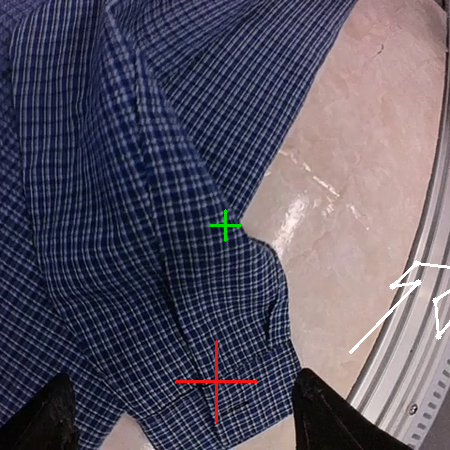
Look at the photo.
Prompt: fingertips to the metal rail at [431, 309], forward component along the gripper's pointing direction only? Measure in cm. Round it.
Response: 11

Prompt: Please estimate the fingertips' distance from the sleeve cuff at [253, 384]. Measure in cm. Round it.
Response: 11

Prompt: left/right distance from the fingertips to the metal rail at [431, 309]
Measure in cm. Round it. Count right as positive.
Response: 22

